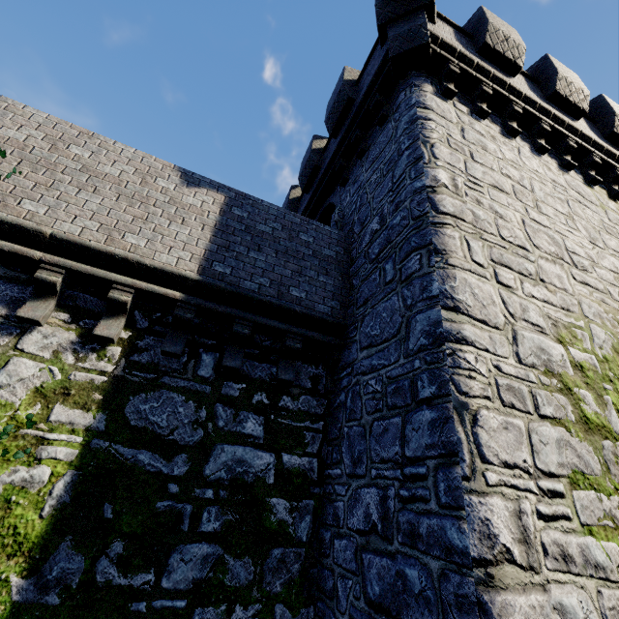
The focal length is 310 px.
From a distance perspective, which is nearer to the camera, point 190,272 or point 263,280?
point 190,272

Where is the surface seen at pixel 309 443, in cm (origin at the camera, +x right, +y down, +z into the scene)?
(-1, 235, 543)

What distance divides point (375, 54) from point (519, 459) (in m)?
10.2

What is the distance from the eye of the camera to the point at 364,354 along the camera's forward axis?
17.2 feet

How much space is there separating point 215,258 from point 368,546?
16.4 feet

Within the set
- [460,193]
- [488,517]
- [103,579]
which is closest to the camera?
[488,517]

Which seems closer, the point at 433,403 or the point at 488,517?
the point at 488,517

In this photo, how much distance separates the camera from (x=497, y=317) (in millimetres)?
4148

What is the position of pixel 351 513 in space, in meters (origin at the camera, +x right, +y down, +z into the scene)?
(0.58, 2.81, 4.27)

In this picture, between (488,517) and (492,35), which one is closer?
(488,517)

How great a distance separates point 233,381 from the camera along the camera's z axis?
541 centimetres

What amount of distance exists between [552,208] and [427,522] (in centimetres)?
689

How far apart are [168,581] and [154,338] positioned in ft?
11.0

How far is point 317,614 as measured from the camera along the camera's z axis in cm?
431

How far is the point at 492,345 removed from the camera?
385cm

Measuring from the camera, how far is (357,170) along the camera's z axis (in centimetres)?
870

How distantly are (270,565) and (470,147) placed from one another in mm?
8248

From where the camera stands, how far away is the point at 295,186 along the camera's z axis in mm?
14219

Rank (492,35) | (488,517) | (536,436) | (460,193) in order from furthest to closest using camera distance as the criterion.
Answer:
(492,35)
(460,193)
(536,436)
(488,517)

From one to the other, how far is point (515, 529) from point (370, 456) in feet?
5.75

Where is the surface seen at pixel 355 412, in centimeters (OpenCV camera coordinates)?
(74, 165, 496)

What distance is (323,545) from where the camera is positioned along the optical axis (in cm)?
468

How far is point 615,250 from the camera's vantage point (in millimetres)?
6988
